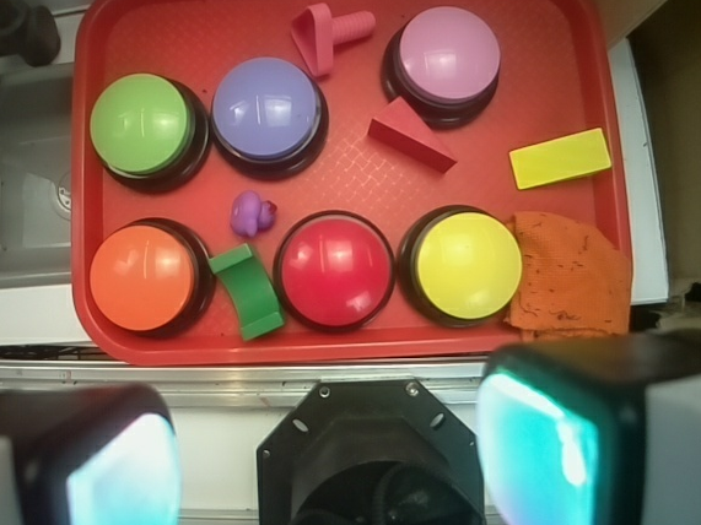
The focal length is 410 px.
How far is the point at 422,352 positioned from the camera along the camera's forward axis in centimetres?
29.3

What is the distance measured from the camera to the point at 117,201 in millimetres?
300

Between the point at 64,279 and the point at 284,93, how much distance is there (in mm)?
225

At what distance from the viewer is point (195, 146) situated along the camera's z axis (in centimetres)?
29.1

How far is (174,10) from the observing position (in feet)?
1.01

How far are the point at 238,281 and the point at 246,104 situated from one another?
125 millimetres

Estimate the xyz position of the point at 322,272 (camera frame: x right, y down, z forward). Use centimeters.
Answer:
(-1.9, 0.7, 27.2)

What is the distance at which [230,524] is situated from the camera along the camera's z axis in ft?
0.94

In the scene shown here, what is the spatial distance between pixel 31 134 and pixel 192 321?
0.710ft

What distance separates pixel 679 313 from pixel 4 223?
0.56 meters

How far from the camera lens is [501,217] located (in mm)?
308

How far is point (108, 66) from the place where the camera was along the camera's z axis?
0.30 meters

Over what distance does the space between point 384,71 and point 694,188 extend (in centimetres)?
26.0

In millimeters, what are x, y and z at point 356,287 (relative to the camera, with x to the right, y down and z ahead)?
(4, 17, 273)

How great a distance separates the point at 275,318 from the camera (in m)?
0.28

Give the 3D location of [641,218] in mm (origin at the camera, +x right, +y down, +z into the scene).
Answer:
(235, -35, 322)

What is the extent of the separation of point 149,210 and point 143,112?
0.07 m

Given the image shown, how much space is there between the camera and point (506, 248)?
0.28 metres
